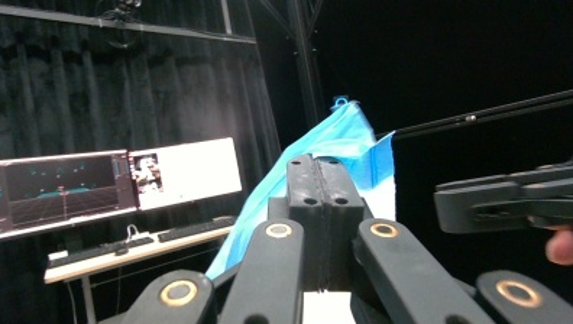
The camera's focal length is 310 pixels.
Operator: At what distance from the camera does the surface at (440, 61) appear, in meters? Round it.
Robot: 1.09 meters
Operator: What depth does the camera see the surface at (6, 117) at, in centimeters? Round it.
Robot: 157 centimeters
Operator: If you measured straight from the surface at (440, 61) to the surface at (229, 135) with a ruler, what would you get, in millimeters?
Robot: 1525 millimeters
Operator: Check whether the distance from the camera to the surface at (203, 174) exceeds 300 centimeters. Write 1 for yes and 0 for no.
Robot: 0
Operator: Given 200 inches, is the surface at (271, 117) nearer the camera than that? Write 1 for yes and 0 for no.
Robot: 1
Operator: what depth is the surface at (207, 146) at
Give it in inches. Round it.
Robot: 72 inches
